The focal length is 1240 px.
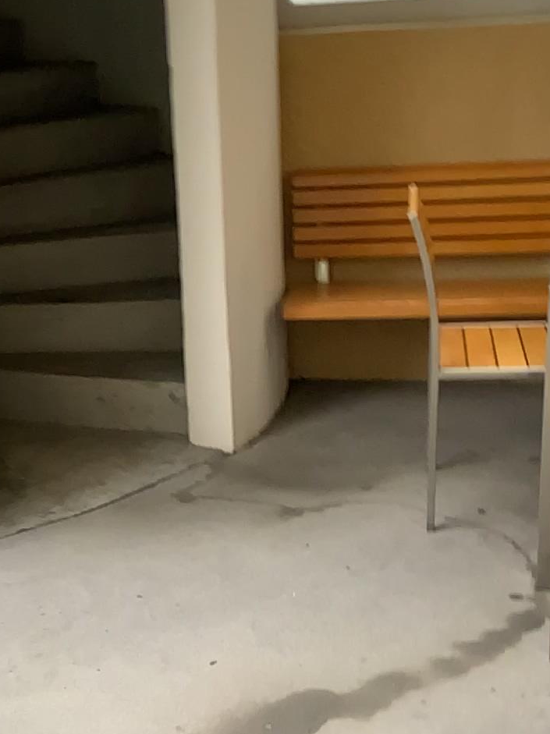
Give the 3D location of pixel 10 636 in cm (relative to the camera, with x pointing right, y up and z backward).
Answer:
(-61, -62, -281)

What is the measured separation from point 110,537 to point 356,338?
5.10 feet

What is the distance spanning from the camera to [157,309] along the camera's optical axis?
4.45 metres

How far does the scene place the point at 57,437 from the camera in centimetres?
407

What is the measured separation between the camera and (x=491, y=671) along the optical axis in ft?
8.60

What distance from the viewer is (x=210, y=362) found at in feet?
12.7

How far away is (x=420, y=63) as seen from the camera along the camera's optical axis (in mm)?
4283

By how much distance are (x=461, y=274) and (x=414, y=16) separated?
885mm

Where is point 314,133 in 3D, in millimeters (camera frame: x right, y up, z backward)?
(138, 809, -4349)

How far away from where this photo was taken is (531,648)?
2.70 meters

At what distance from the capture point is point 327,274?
435 cm

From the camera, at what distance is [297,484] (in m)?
3.61

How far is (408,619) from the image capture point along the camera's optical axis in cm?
283

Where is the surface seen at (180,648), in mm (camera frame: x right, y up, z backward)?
(-209, -626, -2745)
